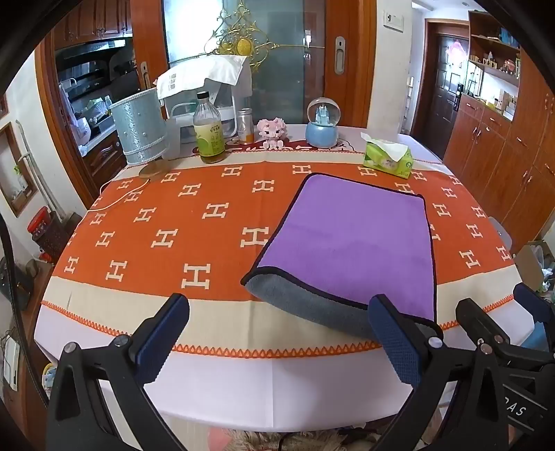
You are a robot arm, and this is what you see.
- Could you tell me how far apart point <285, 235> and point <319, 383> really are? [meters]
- 0.235 meters.
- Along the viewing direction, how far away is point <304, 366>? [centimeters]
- 22.1 centimeters.
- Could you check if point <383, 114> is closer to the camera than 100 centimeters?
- Yep.
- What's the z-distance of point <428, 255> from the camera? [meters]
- 0.315 meters.
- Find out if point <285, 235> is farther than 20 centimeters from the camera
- Yep.
